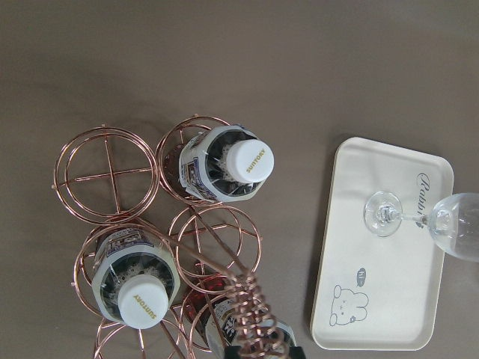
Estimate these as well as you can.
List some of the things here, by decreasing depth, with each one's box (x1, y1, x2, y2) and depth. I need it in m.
1. white rectangular tray: [311, 138, 454, 350]; 0.529 m
2. copper wire bottle rack: [52, 115, 288, 359]; 0.455 m
3. clear wine glass: [364, 191, 479, 262]; 0.380 m
4. bottle with white cap: [179, 125, 274, 202]; 0.284 m

